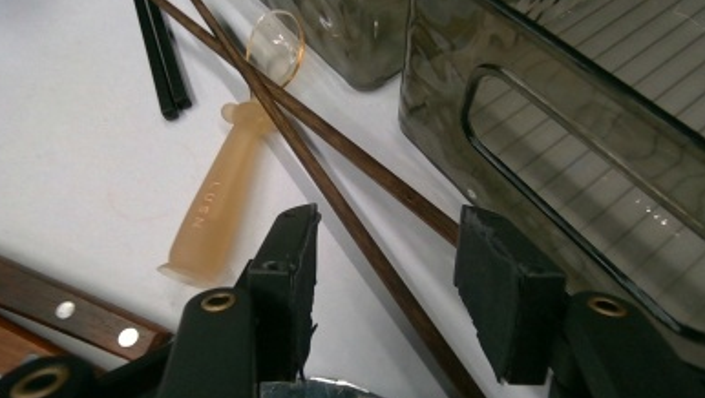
| the surface at (x=15, y=39) depth from viewpoint | 221 mm |
| the surface at (x=251, y=59) depth from viewpoint | 195 mm |
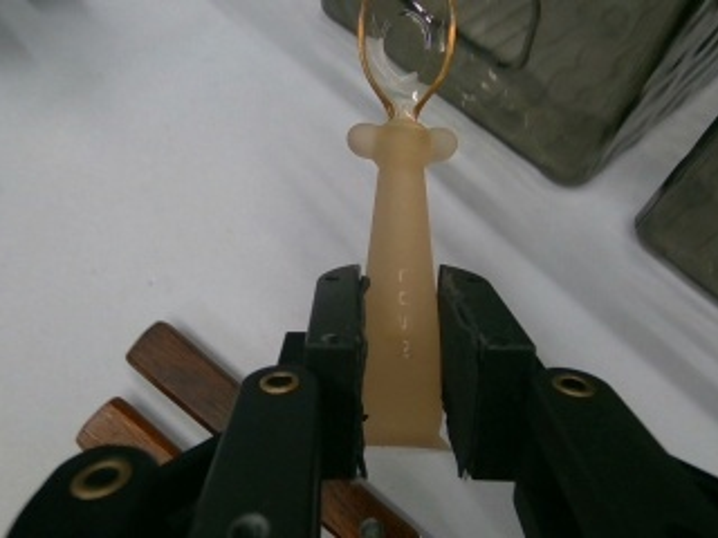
| the surface at (x=196, y=420) depth from viewpoint | 136 mm |
| the surface at (x=140, y=209) depth from viewpoint | 182 mm |
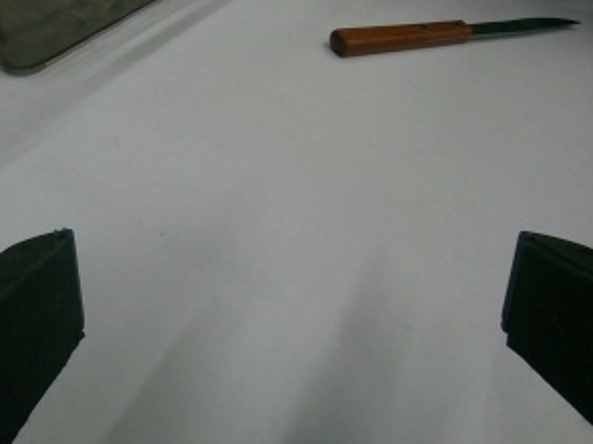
| the surface at (x=533, y=165) depth from viewpoint | 221 mm |
| the surface at (x=37, y=328) depth from viewpoint | 66 mm |
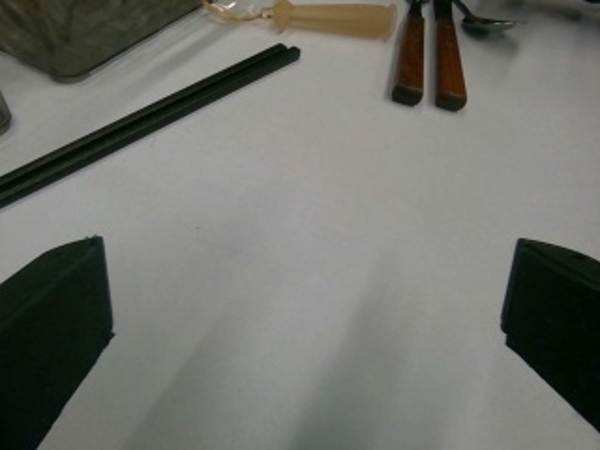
| the surface at (x=389, y=158) depth from viewpoint | 202 mm |
| the surface at (x=14, y=53) depth from viewpoint | 192 mm |
